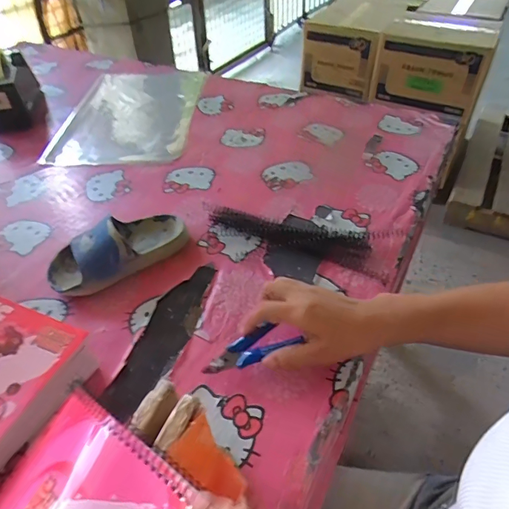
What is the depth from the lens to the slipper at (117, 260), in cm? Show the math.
Edge pixels: (47, 281), (178, 216)
Real size parallel to the image plane ≈ 18.4 cm
Size in the image = √((178 − 47)² + (281 − 216)²) = 146 px
Focal length ≈ 410 px
Depth = focal length × real size / size in the image = 410 × 18.4 / 146 = 51.7 cm
